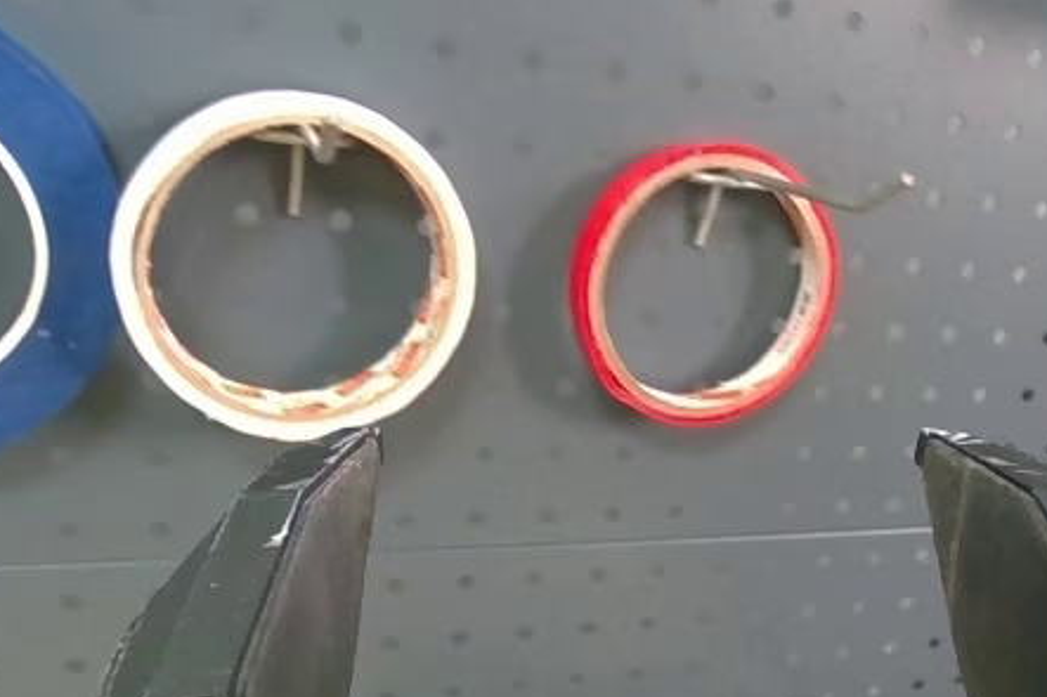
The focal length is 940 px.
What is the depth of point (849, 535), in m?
0.365
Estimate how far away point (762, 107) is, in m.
0.284
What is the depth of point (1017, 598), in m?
0.099
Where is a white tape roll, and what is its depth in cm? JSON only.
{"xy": [301, 414], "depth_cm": 24.7}
